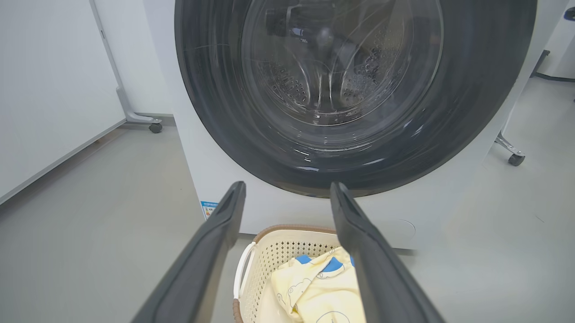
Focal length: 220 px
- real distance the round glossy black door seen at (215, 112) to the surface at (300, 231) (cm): 29
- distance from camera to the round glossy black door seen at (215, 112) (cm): 37
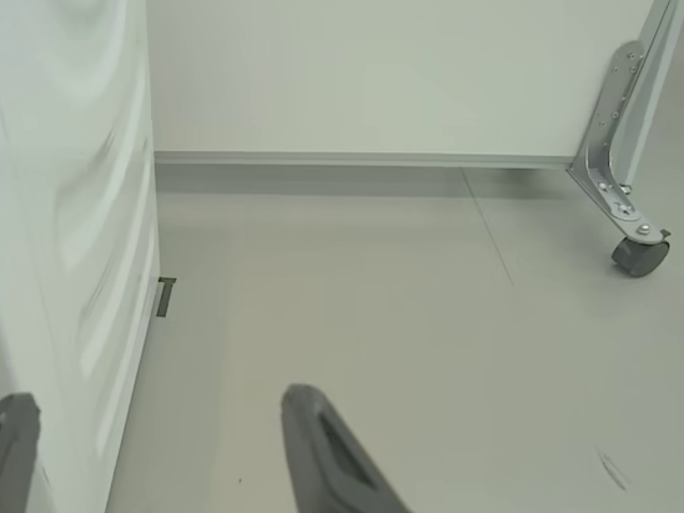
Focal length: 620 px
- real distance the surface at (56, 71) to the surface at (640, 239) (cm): 73
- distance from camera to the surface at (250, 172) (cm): 101
